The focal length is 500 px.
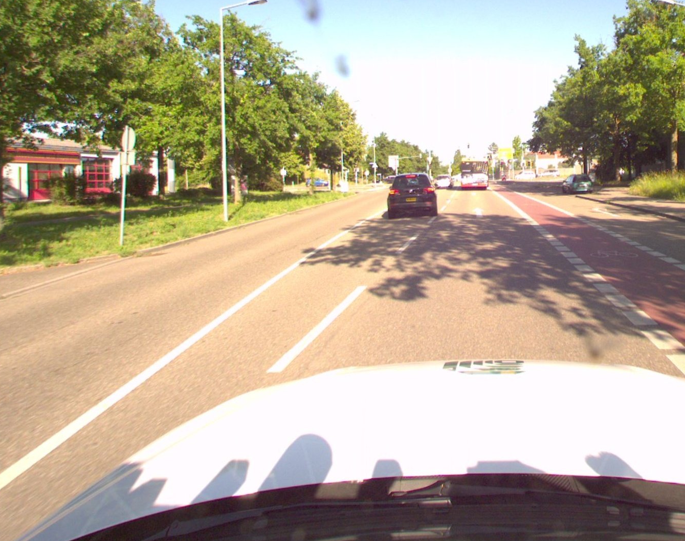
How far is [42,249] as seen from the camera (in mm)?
13716

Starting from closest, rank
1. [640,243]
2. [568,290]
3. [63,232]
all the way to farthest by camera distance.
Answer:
[568,290] → [640,243] → [63,232]

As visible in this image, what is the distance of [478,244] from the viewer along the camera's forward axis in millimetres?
10762

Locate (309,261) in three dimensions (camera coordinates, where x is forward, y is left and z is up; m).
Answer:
(10.27, 0.54, 0.21)

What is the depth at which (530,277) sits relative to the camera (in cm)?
715

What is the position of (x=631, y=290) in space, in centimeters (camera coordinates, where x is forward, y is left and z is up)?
(601, -377, -34)

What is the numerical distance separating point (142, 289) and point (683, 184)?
74.4 ft

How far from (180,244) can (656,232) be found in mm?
12758

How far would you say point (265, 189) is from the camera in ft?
177

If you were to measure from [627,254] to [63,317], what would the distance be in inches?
338

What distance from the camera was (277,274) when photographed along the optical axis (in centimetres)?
907

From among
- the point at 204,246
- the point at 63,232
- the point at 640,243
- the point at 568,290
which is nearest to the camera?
the point at 568,290

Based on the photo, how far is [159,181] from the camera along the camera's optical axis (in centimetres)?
3655

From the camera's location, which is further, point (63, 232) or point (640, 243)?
point (63, 232)

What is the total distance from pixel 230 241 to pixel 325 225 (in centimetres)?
371

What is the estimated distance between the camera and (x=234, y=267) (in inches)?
408

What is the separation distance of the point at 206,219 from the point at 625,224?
15729mm

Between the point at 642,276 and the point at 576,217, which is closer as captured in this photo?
the point at 642,276

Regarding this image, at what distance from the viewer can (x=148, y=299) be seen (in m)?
7.98

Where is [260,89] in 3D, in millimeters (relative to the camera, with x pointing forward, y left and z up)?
(28576, 4481, 9927)

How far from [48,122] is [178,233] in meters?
10.1

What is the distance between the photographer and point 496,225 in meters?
14.2

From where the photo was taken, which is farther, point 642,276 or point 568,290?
point 642,276
